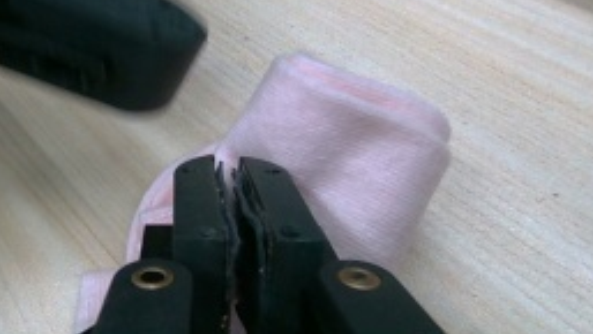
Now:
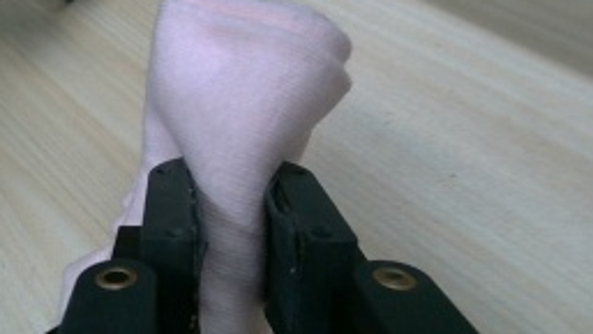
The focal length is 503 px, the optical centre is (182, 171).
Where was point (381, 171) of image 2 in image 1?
[465, 185]
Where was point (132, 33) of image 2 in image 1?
hidden
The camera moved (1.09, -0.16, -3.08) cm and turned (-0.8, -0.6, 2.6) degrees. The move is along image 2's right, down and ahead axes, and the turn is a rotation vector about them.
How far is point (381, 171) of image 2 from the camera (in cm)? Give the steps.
Match in image 1: (465, 185)
Lens distortion: small
Without the rotation = (465, 185) rotated by (0.8, 0.6, -2.6) degrees = (472, 165)
Parallax in x = 472 − 381 = 91 px
Pixels from centre = 472 − 182 = 290 px
Depth = (focal length × move right − pixels from centre × move ahead) ÷ parallax = (503 × 1.09 − 290 × (-3.08)) ÷ 91 = (548.27 − (-893.2)) ÷ 91 = 1441.47 ÷ 91 = 15.8 cm
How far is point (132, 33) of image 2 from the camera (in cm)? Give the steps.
Match in image 1: hidden, so can't triangulate
Depth by eye ≈ 21.0 cm
